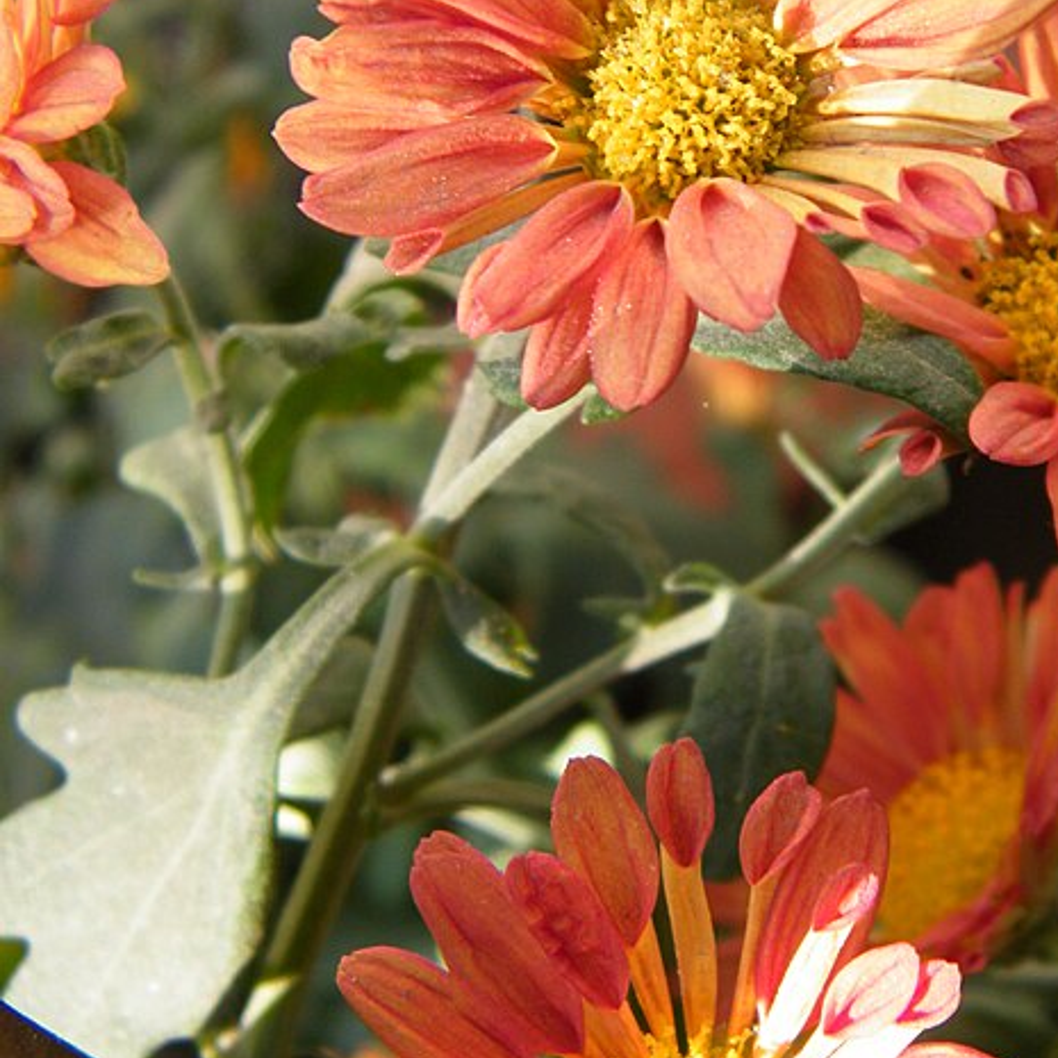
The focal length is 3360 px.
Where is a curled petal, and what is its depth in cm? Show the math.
Pixel: (640, 321)
Edge pixels: (631, 410), (647, 221)
Span in pixels = √((647 - 631)² + (410 - 221)²) = 190 px
True span ≈ 1.1 cm
Depth = focal length × true span / span in pixels = 3360 × 1.1 / 190 = 19.5 cm
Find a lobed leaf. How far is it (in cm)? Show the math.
Pixel: (865, 365)
Edge pixels: (697, 331), (979, 387)
Span in pixels = √((979 - 697)² + (387 - 331)²) = 288 px
True span ≈ 1.8 cm
Depth = focal length × true span / span in pixels = 3360 × 1.8 / 288 = 21.0 cm
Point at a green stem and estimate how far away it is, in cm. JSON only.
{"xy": [374, 740], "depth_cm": 24.1}
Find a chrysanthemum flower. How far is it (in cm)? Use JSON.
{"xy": [667, 39], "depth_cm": 22.7}
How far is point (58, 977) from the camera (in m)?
0.232
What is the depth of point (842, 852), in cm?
21.2
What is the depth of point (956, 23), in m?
0.211
